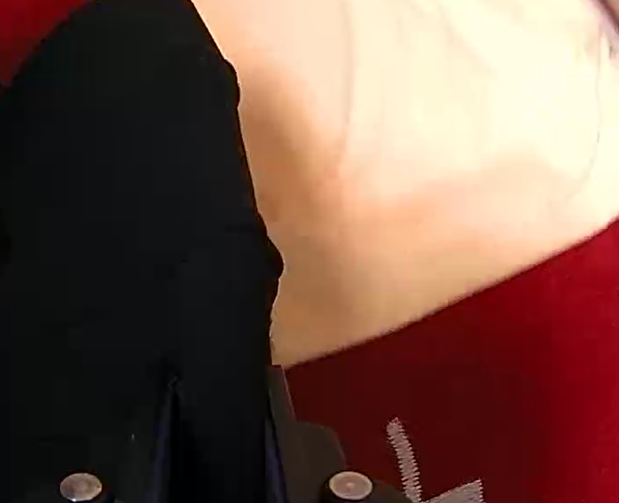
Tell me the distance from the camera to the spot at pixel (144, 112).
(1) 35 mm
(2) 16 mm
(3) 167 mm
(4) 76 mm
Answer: 3
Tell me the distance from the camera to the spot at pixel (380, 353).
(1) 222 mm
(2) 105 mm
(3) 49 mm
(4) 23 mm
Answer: 1
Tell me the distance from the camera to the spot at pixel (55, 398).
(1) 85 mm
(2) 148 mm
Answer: 2
